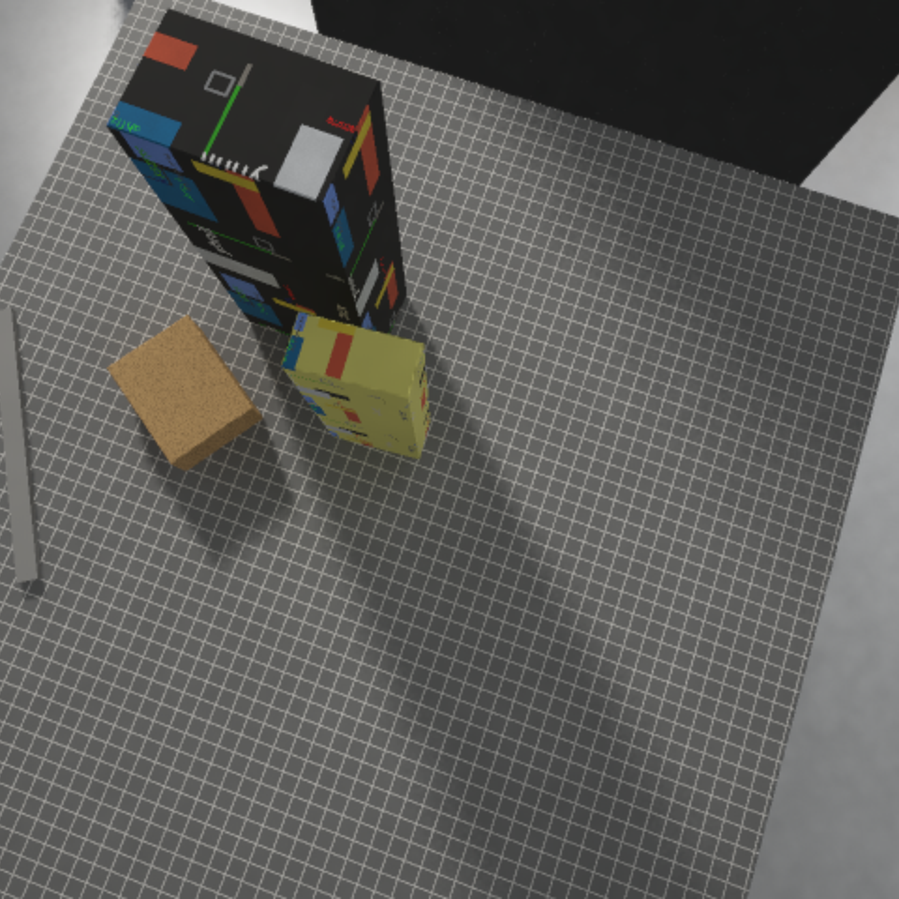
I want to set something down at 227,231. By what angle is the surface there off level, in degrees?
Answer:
90 degrees
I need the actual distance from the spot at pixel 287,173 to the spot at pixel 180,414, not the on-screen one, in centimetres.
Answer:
26 centimetres
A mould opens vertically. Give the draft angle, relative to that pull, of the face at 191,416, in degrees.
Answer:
90 degrees
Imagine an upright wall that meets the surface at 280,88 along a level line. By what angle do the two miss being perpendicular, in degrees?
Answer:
0 degrees
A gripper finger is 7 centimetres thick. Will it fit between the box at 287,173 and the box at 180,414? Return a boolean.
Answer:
false
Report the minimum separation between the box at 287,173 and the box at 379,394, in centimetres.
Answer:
3 centimetres
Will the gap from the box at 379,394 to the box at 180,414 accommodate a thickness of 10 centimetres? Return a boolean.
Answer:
false
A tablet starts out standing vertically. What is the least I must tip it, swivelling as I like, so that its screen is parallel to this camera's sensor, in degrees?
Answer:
79 degrees
